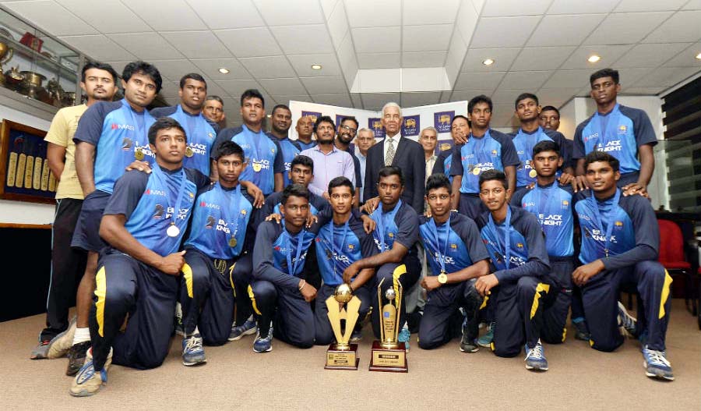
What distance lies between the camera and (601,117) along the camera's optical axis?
3396mm

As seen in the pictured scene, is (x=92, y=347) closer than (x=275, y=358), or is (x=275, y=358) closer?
(x=92, y=347)

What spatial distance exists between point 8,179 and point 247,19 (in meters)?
3.19

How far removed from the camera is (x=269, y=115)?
8.99 metres

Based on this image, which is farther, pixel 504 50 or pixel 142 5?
pixel 504 50

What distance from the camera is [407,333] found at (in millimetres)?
2998

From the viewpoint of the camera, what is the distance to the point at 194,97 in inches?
134

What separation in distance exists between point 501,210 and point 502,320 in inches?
30.5

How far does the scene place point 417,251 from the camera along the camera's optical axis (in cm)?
376

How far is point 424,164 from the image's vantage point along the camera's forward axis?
156 inches

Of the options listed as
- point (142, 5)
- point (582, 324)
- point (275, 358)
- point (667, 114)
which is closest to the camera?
point (275, 358)

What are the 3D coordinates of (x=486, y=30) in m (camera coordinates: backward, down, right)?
(-5.29, -2.29, 1.77)

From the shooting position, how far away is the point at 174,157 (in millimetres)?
2568

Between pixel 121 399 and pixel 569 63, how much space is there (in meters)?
7.01

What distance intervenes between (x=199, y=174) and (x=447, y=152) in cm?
246

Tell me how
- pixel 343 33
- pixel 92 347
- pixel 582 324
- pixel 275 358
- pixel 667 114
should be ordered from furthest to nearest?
pixel 667 114 > pixel 343 33 > pixel 582 324 > pixel 275 358 > pixel 92 347

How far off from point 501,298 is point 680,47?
5.54 meters

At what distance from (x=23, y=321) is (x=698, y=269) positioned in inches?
258

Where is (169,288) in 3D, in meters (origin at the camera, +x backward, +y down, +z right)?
(-2.61, 0.54, -1.16)

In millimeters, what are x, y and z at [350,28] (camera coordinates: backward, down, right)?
(-5762, -2515, 6)

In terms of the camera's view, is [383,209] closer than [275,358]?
No

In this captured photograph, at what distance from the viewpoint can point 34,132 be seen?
176 inches

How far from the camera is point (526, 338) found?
103 inches
